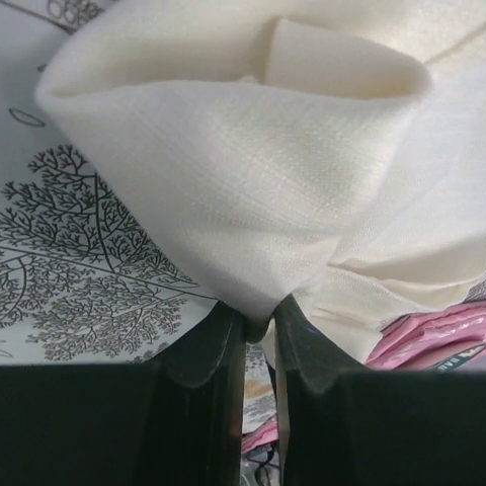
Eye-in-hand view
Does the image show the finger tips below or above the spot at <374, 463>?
above
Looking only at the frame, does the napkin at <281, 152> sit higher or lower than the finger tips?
higher
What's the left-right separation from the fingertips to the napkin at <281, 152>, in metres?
right by 0.006m
